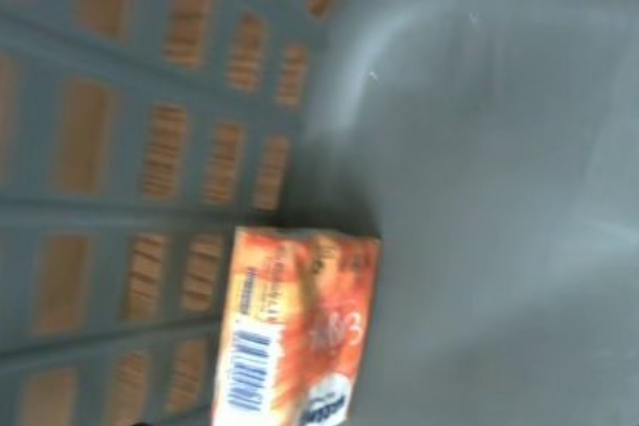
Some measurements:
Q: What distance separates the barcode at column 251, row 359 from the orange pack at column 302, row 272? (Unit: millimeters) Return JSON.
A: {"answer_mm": 31}
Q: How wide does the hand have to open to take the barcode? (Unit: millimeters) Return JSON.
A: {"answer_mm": 13}
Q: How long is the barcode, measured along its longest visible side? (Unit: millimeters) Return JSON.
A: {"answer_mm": 27}
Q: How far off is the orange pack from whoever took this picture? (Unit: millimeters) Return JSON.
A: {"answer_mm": 158}
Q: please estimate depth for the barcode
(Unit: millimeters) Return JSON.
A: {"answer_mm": 157}
